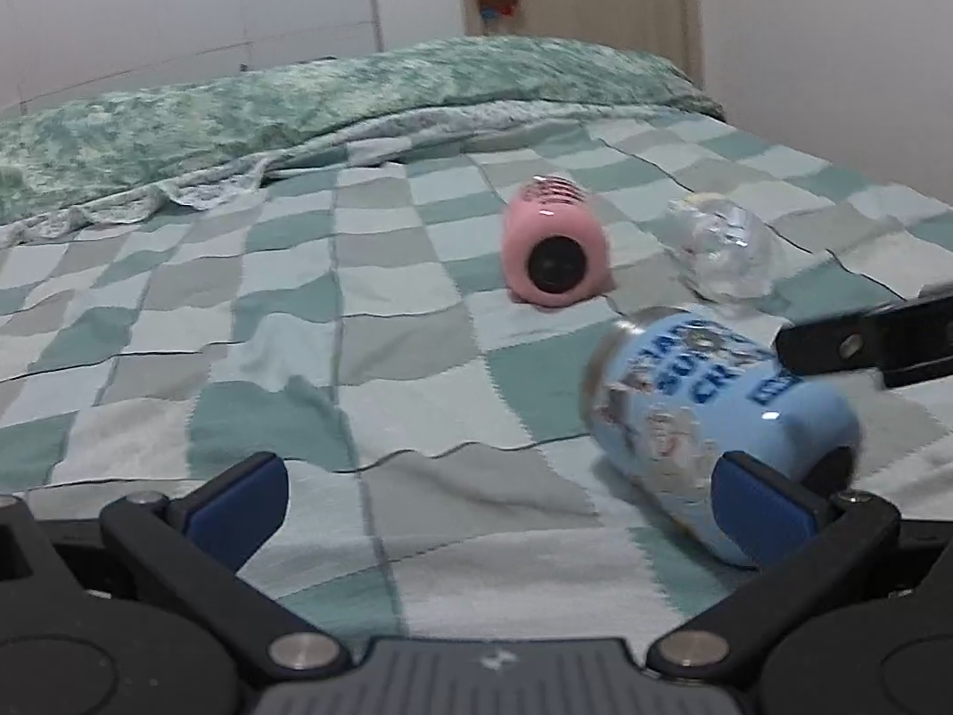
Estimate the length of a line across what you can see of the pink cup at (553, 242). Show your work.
True size ≈ 7.9 cm
Opposite edges: (502, 247), (605, 237)
Apparent size = √((605 − 502)² + (247 − 237)²) = 103 px
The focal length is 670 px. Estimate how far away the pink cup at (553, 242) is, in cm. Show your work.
Distance from the camera = focal length × true size / apparent size = 670 × 7.9 / 103 = 51.4 cm
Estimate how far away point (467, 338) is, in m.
0.466
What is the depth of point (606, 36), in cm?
234.1
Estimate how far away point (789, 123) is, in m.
2.115
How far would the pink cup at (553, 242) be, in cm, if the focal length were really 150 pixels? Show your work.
Distance from the camera = focal length × true size / apparent size = 150 × 7.9 / 103 = 11.5 cm
